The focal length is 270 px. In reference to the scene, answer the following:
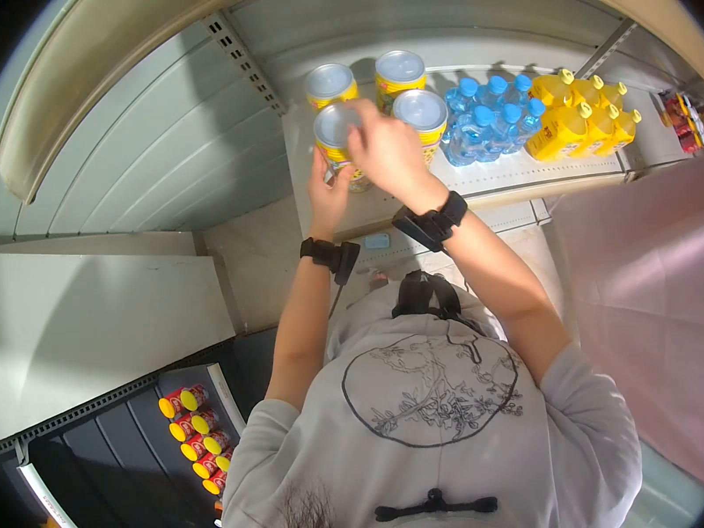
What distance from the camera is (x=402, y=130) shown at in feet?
0.827

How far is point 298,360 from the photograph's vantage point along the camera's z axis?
0.329m

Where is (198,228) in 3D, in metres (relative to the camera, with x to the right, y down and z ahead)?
(-0.804, -0.187, 1.249)

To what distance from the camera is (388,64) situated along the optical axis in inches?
13.10

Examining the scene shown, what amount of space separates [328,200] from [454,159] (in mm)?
286

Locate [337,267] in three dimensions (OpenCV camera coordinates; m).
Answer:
(-0.022, 0.005, 0.417)

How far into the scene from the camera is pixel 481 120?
347 mm

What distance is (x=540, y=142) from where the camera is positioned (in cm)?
42.5

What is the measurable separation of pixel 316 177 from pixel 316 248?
0.361 feet

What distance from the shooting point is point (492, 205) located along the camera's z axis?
546 millimetres

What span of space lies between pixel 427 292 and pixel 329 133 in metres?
0.274

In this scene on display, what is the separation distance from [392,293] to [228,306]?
4.046 feet

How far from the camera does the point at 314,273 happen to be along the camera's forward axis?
1.241ft

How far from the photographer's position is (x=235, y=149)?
28.02 inches

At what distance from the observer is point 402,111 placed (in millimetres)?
330

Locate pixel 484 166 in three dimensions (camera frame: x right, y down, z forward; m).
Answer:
(0.276, -0.206, 0.494)
